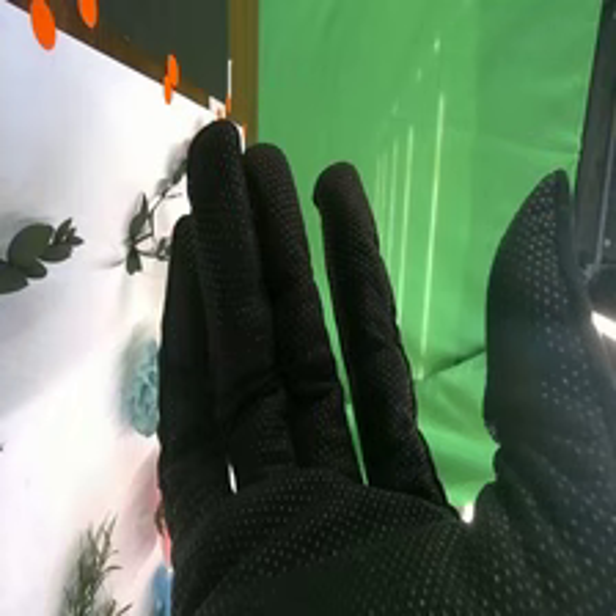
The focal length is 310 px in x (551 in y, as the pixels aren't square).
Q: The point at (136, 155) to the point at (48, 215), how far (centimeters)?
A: ~7.4 centimeters
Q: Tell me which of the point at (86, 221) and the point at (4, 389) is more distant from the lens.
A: the point at (86, 221)
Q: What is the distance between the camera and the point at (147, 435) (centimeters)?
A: ~25.7 centimeters
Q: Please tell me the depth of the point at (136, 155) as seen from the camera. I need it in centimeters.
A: ~23.3 centimeters
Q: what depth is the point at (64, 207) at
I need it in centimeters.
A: ~17.9 centimeters
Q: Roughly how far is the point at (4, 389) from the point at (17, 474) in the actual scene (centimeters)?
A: ~2.6 centimeters
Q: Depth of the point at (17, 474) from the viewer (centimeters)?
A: ~15.8 centimeters
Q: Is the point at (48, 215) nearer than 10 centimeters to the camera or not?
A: no
